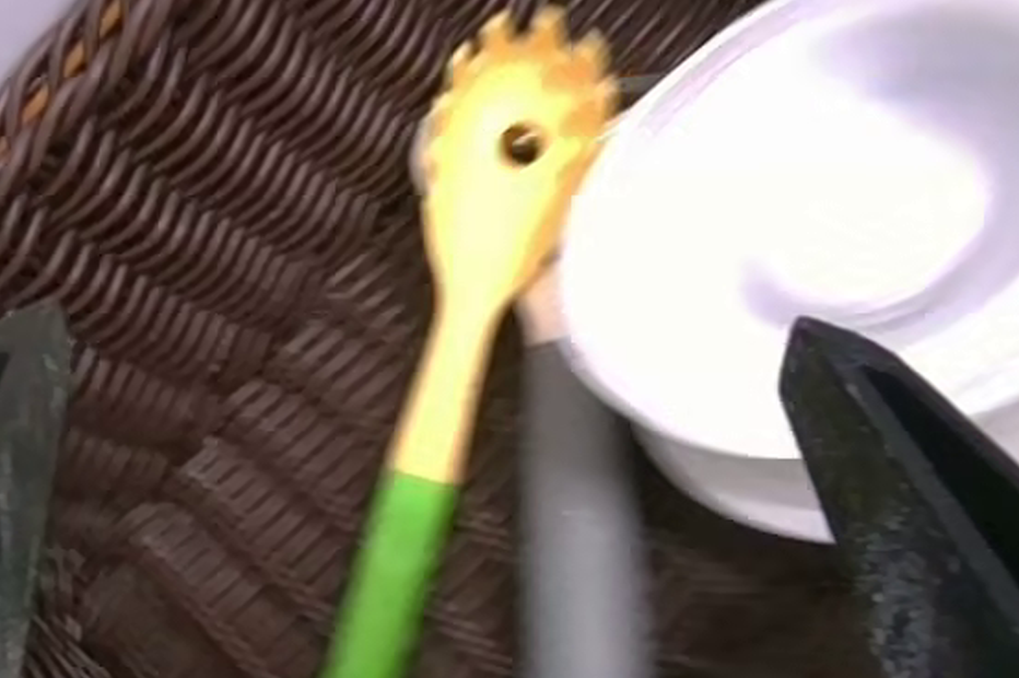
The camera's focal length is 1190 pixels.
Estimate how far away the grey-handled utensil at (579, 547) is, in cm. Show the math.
Actual size ~ 2.6 cm
Edge pixels: (518, 548), (647, 546)
Size in pixels = sqrt((647 - 518)**2 + (548 - 546)**2) = 129 px
Depth = focal length * actual size / size in pixels = 1190 * 2.6 / 129 = 24.0 cm
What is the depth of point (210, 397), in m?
0.289
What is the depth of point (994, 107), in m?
0.198
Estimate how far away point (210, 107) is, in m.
0.231
